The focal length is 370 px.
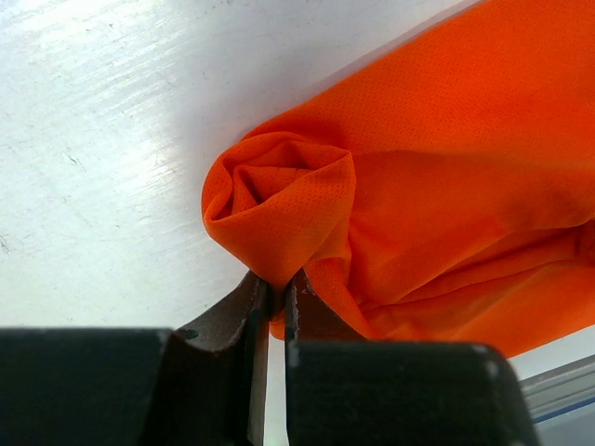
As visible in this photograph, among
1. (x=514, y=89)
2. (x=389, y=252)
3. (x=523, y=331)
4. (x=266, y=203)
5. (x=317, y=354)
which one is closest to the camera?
(x=317, y=354)

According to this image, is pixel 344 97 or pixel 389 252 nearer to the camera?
pixel 344 97

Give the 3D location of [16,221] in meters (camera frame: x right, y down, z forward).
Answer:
(-0.109, -0.001, 0.140)

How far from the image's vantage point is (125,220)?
14.9cm

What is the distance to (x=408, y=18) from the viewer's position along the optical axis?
0.404 feet

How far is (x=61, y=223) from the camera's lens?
0.474 ft

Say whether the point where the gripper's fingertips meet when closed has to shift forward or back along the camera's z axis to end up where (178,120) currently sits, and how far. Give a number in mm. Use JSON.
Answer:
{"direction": "back", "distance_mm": 20}

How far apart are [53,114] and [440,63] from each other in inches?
5.33

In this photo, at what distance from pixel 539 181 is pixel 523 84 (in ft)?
0.162

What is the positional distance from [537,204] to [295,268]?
12.7 cm

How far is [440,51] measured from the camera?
12.8 centimetres

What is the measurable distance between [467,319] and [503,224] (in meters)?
0.058

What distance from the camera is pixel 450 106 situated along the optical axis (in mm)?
137

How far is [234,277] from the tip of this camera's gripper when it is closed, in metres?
0.037

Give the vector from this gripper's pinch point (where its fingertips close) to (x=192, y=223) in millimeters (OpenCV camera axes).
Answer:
(-38, -19, 6)

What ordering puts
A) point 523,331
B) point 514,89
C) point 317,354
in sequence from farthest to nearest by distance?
point 523,331 > point 514,89 > point 317,354

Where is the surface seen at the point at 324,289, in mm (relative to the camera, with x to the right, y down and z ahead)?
(13, 29, 163)

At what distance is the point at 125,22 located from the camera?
0.361 feet

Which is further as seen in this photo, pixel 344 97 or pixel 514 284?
pixel 514 284

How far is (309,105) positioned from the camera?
13.0 cm

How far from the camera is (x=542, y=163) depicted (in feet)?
0.514

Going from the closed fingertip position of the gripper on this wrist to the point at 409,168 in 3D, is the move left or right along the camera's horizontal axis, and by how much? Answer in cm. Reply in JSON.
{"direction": "right", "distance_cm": 5.4}

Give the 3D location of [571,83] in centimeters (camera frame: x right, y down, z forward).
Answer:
(10.9, -5.6, 14.3)

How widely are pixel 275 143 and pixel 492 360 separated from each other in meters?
0.112

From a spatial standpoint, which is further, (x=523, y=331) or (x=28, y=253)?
(x=523, y=331)

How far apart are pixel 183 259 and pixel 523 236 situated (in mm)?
172

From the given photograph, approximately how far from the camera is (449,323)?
0.662 feet
